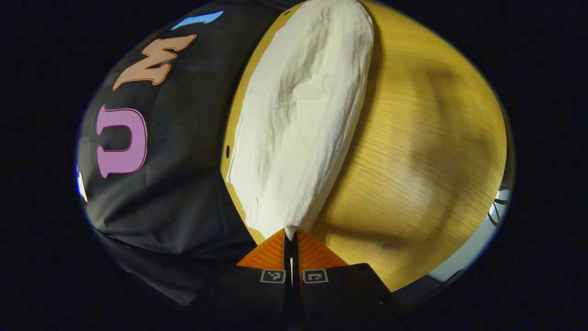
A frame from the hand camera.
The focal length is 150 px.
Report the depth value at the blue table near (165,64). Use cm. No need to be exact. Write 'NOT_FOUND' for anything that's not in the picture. NOT_FOUND
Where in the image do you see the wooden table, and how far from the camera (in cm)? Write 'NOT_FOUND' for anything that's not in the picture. (414,151), 9 centimeters
